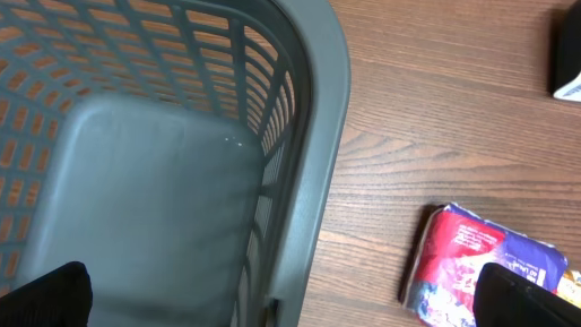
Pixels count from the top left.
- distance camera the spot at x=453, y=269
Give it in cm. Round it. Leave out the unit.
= 38
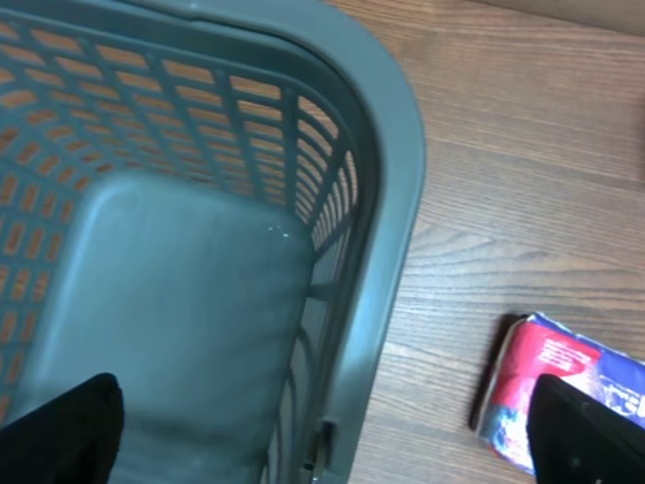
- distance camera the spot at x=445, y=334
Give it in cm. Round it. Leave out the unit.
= 43
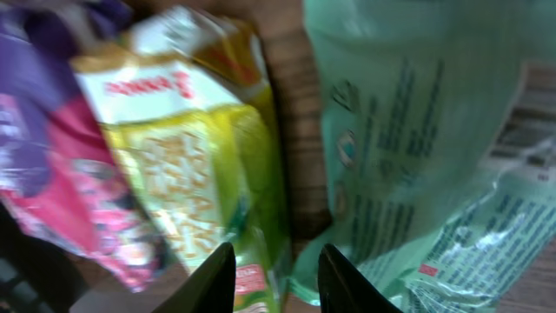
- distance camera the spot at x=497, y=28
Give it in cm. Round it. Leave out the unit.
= 8
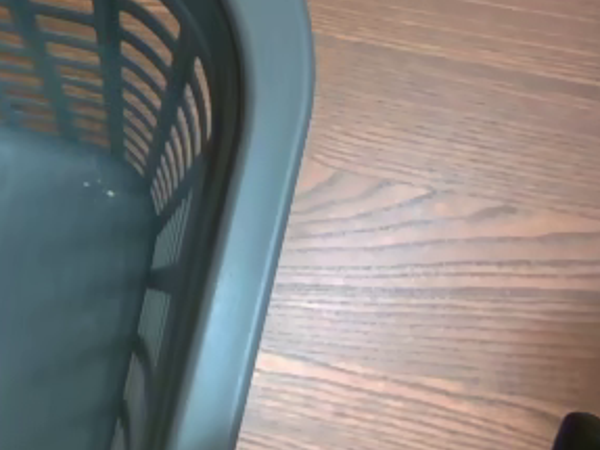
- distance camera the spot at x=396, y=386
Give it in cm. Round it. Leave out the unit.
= 44
